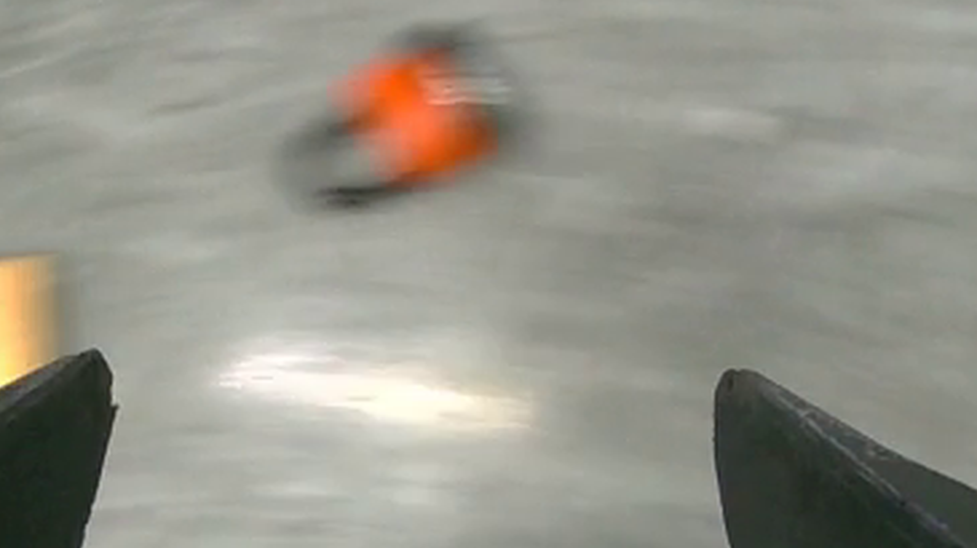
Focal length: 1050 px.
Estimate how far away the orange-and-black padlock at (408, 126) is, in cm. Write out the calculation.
Physical span ≈ 8.2 cm
Edge pixels: (316, 200), (494, 58)
Span in the image = √((494 - 316)² + (200 - 58)²) = 228 px
Depth = focal length × physical span / span in the image = 1050 × 8.2 / 228 = 37.8 cm
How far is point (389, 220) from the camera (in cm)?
36.6
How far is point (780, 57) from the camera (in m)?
0.375
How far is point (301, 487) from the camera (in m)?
0.347
